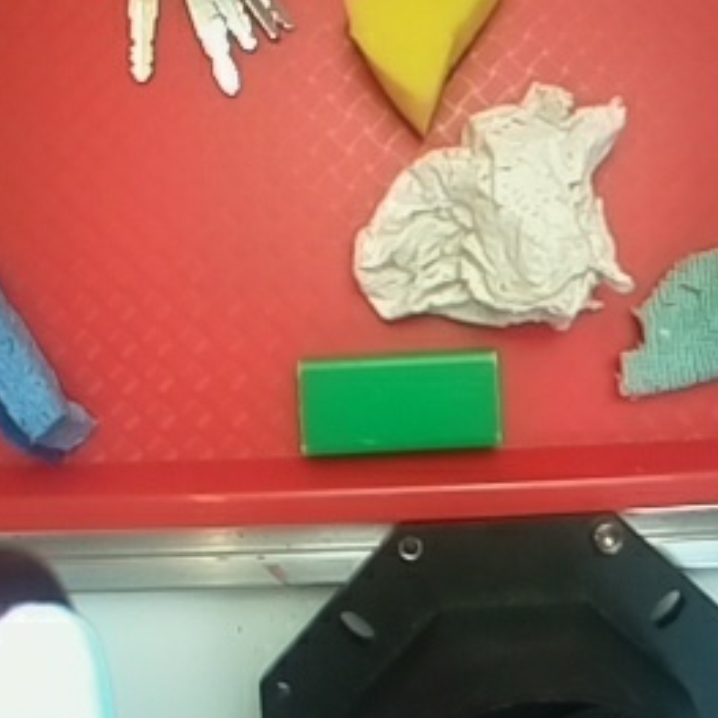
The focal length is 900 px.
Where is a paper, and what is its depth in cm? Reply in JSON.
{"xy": [498, 208], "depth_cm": 25.6}
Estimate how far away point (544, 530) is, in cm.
27.1
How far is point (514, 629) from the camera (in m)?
0.245
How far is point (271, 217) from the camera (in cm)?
28.9
